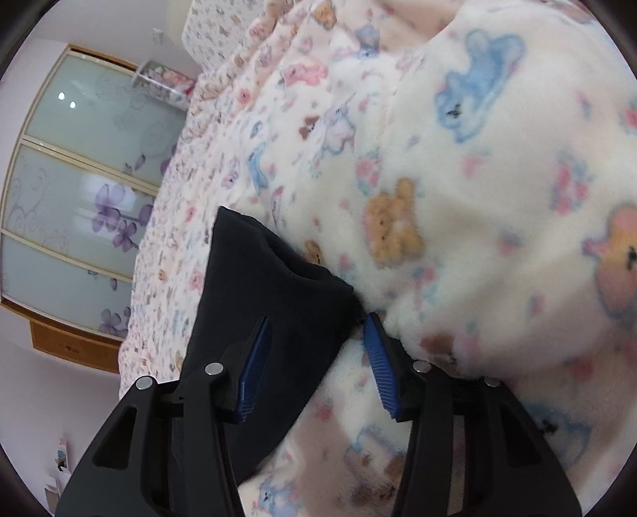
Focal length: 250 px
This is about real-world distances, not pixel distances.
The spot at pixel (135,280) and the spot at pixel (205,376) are 133.7 centimetres apart.
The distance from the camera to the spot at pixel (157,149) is 156.4 centimetres.
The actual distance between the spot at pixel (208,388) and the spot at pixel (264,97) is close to 28.3 centimetres.
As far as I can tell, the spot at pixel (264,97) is 23.2 centimetres from the camera.
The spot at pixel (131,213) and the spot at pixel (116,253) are 38.1 centimetres apart.
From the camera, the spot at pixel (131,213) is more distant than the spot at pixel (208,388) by 154.6 centimetres.
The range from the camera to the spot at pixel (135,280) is 102.6 centimetres.
